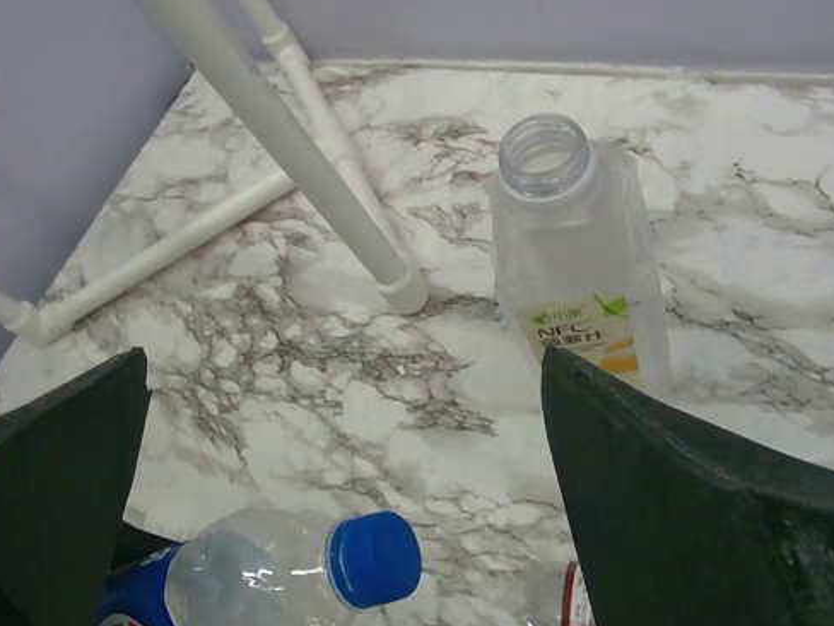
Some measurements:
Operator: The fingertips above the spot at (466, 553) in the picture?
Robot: Yes
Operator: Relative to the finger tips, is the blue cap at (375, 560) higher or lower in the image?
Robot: Lower
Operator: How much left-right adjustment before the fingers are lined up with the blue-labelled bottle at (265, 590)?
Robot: 30 millimeters to the left
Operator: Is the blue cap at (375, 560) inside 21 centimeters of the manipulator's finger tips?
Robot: Yes
